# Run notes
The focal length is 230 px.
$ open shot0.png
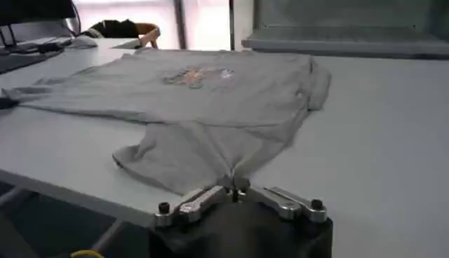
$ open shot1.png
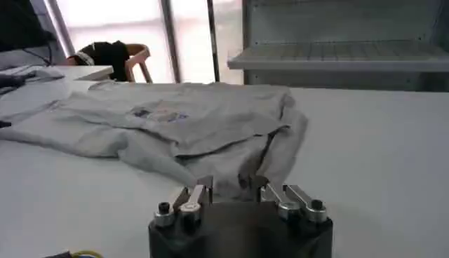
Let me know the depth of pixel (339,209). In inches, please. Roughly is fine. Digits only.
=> 9
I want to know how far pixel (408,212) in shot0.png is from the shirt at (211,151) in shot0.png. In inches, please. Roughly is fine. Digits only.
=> 7
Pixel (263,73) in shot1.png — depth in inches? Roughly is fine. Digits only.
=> 56
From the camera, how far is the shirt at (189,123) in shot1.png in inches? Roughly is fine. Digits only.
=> 15
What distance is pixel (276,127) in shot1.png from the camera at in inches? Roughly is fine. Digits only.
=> 14
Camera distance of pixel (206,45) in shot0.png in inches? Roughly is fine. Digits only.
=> 76
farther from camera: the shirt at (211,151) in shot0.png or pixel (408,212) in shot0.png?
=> shirt at (211,151) in shot0.png
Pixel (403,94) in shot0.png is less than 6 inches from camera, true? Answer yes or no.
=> no
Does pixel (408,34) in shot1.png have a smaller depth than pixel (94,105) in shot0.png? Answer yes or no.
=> no
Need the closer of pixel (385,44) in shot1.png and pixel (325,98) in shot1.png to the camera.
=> pixel (325,98) in shot1.png
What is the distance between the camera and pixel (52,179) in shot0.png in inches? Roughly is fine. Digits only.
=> 10
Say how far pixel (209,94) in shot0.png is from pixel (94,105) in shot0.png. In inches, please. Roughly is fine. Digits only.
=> 8
